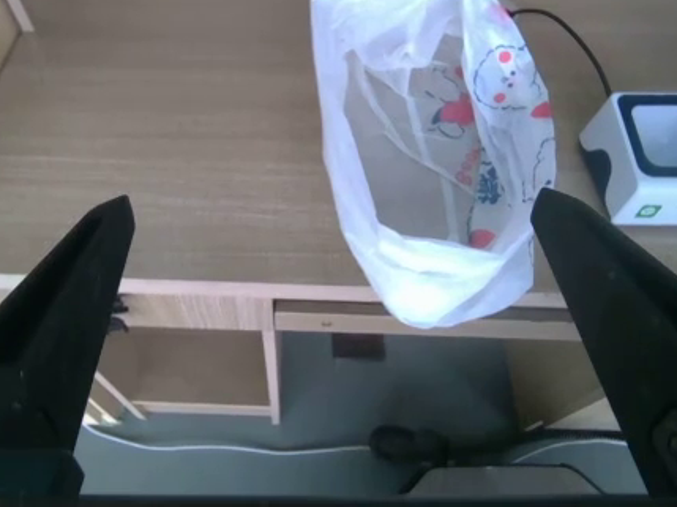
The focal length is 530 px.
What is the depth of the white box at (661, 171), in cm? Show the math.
Real size ≈ 12.0 cm
Edges: (661, 93), (661, 225)
Size in the image = 225 - 93 = 132 px
Depth = focal length × real size / size in the image = 530 × 12.0 / 132 = 48.2 cm
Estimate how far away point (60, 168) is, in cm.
51.3
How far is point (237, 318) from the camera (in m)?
0.55
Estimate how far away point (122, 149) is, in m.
0.53
